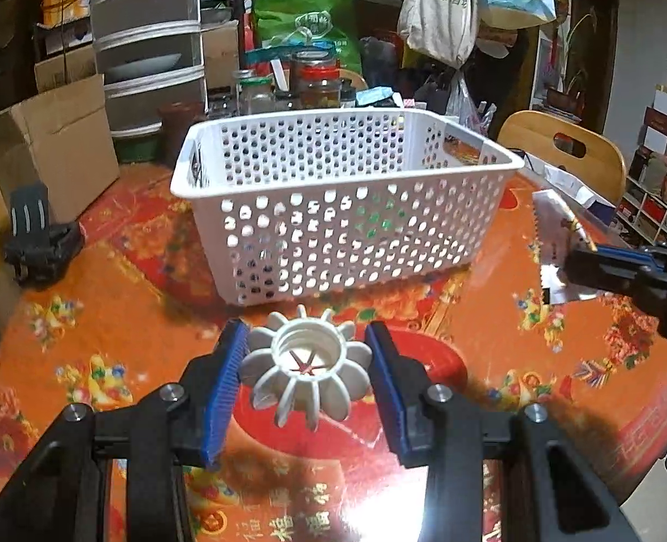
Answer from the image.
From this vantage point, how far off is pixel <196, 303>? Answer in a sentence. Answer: The depth is 29.2 centimetres.
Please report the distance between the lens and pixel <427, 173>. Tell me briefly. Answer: 23.0 centimetres, roughly.
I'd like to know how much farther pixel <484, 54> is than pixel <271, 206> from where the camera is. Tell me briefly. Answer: Looks like 66.6 centimetres.
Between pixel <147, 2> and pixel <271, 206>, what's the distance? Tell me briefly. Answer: Best guess: 54.9 centimetres.
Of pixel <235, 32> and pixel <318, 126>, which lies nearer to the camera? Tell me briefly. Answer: Should be pixel <318, 126>.
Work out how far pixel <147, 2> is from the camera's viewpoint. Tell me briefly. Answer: 38.8 centimetres.
